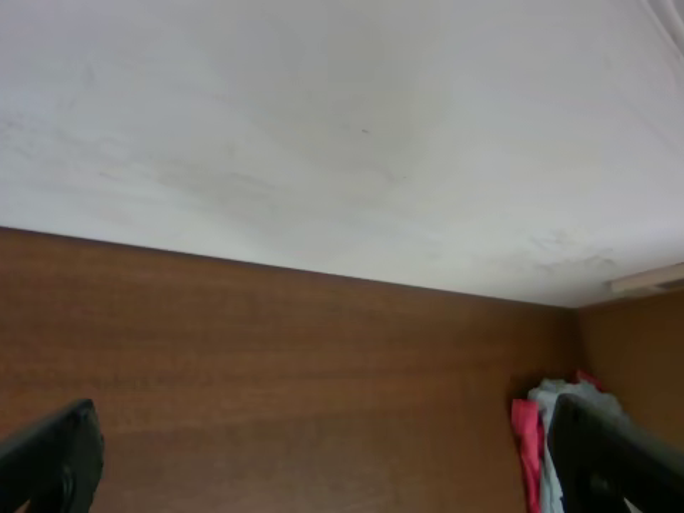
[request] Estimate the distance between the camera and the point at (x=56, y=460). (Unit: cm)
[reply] 7.8 centimeters
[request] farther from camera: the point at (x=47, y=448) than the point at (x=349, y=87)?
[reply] no
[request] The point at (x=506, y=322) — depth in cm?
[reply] 78.2 centimeters
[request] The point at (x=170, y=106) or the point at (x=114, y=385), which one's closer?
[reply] the point at (x=170, y=106)
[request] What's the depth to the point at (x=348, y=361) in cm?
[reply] 51.3 centimeters
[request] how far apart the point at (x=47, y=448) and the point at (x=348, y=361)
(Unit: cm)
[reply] 44.9 centimeters
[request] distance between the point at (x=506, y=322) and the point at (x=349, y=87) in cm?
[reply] 64.7 centimeters
